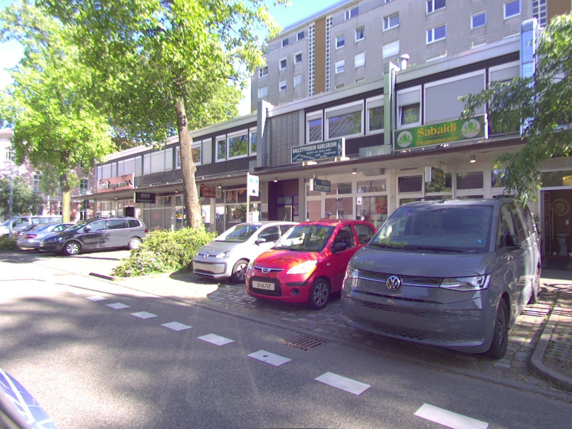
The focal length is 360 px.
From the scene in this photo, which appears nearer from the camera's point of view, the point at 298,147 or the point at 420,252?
the point at 420,252

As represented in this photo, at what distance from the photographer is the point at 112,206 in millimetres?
32149

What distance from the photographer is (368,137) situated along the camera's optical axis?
1510 cm

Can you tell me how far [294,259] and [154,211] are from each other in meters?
23.1

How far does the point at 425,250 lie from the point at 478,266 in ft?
2.31

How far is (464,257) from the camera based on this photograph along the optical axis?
3.89m

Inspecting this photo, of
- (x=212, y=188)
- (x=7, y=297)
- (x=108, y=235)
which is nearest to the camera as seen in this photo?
(x=7, y=297)

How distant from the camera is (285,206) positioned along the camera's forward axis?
1899cm

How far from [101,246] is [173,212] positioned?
7915 mm

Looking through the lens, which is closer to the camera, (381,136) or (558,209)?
(558,209)

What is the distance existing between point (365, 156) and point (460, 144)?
3603 mm

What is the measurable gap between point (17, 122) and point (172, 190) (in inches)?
335

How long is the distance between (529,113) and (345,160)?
7.46 meters

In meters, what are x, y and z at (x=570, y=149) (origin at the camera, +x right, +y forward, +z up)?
(4.68, 5.71, 1.04)

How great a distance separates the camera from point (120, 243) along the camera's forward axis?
18.2m

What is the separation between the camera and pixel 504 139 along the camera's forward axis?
1161cm

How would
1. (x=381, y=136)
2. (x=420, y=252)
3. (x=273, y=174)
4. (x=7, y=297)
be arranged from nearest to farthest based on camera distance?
(x=420, y=252)
(x=7, y=297)
(x=381, y=136)
(x=273, y=174)

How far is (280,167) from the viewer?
60.2 feet

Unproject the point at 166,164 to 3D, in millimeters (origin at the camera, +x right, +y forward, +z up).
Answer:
(-8627, 26091, 3471)

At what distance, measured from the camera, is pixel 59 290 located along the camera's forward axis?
8280mm

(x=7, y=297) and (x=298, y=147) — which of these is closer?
(x=7, y=297)

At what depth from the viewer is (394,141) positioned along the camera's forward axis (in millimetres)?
13949

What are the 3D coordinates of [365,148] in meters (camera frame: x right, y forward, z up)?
(3.30, 14.58, 2.66)
